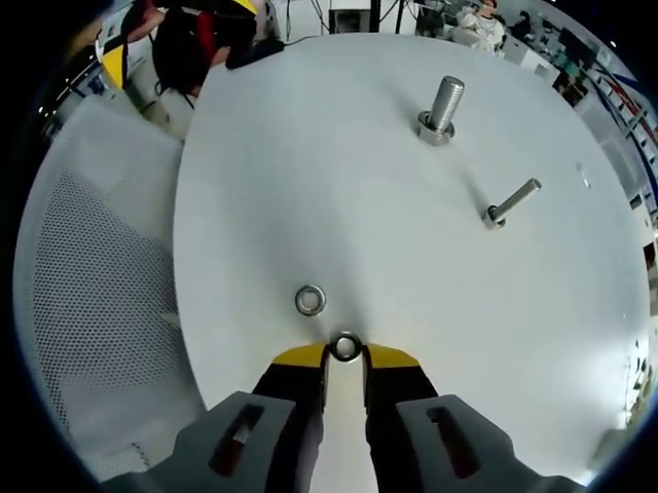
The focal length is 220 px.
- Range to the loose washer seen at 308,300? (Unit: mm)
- About 131 mm
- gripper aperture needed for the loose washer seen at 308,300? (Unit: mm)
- About 19 mm
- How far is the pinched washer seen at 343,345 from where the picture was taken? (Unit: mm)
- About 121 mm
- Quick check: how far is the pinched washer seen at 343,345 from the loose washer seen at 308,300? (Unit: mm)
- About 35 mm
